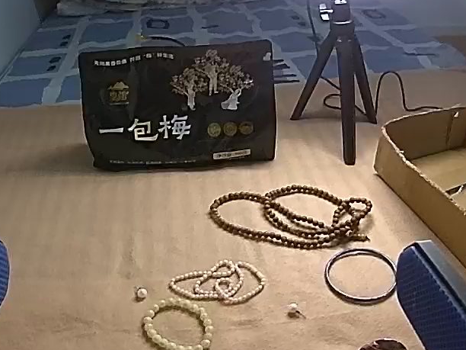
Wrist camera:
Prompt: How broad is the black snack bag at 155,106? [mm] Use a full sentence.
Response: The physical width of the black snack bag at 155,106 comes out to 151 millimetres.

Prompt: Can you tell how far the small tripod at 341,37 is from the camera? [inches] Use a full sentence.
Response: Along the camera's viewing axis, the small tripod at 341,37 is 22.8 inches out.

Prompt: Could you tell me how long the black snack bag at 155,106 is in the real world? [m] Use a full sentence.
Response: In the real world, the longest dimension of the black snack bag at 155,106 is about 0.237 metres.

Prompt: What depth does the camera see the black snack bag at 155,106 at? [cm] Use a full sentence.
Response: The estimated depth of the black snack bag at 155,106 from the camera is 57.6 centimetres.

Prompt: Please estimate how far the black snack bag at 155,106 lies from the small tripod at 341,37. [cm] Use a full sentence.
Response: Measured in 3D, the distance from the black snack bag at 155,106 to the small tripod at 341,37 is 25.2 centimetres.

